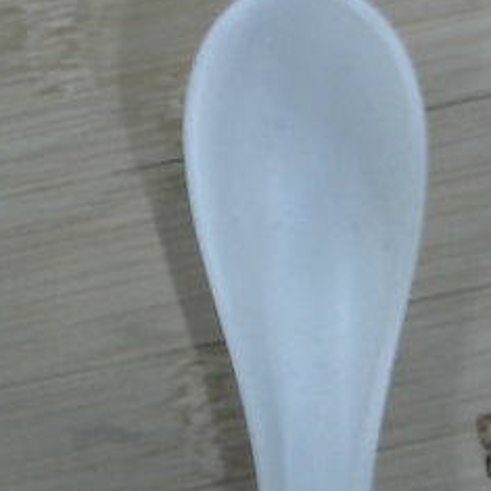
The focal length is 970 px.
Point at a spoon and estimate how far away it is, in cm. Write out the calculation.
Pixel: (301, 103)
Edge pixels: (212, 291), (408, 291)
Span in pixels = 408 − 212 = 196 px
Real span ≈ 3.0 cm
Distance = focal length × real span ÷ span in pixels = 970 × 3.0 ÷ 196 = 14.8 cm
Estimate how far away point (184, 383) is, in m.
0.16
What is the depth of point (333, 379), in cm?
14.5
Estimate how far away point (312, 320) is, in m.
0.15
